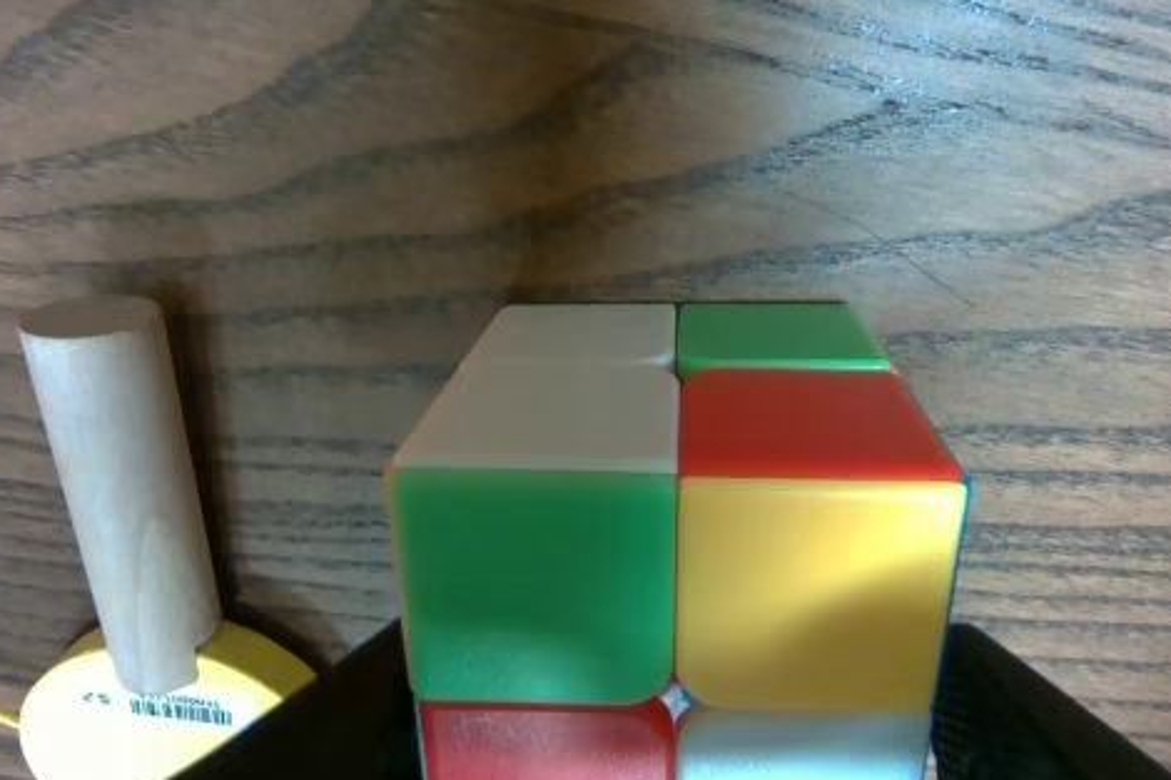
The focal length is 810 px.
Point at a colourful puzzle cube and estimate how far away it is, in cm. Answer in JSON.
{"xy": [820, 474], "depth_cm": 6.8}
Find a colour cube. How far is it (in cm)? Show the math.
Location: (666, 529)
Edges: (397, 556), (955, 556)
Span in pixels = 955 - 397 = 558 px
Physical span: about 4.8 cm
Depth = focal length * physical span / span in pixels = 810 * 4.8 / 558 = 7.0 cm
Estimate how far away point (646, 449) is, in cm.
7.1
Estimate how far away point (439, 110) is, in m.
0.104
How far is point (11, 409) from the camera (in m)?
0.119
